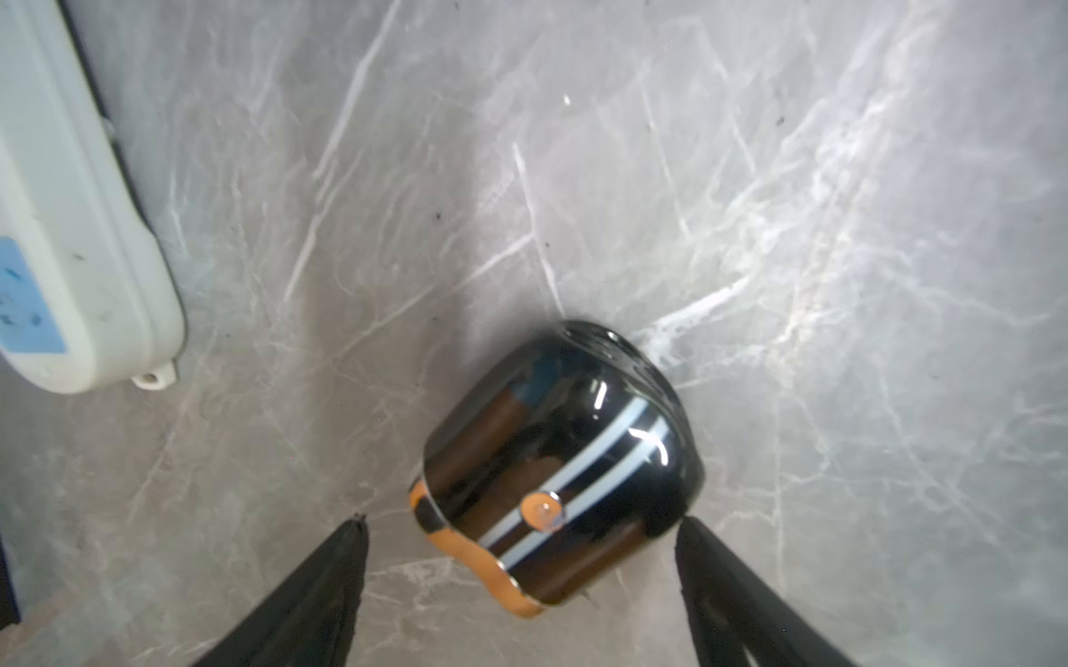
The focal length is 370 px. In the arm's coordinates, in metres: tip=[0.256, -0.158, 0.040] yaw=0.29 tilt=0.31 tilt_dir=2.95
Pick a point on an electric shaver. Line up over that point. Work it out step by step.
Electric shaver: pixel (555, 462)
Where the gripper would land: (523, 538)
Offset right in the picture: about 0.008 m
Offset up in the picture: about 0.026 m
Picture right, in the arm's axes = (cos(yaw), sin(yaw)) = (cos(0.29), sin(0.29)) = (0.958, 0.286)
Picture up, in the arm's axes = (-sin(yaw), cos(yaw)) = (-0.286, 0.958)
Move = offset right * picture right + offset up * picture up = 0.008 * (0.958, 0.286) + 0.026 * (-0.286, 0.958) = (0.000, 0.027) m
Goal = tip + move = (0.256, -0.158) + (0.000, 0.027) = (0.256, -0.131) m
Distance to move = sqrt(0.000^2 + 0.027^2) = 0.027 m
Lined up already (within 0.02 m)? 0.027 >= 0.02, so no
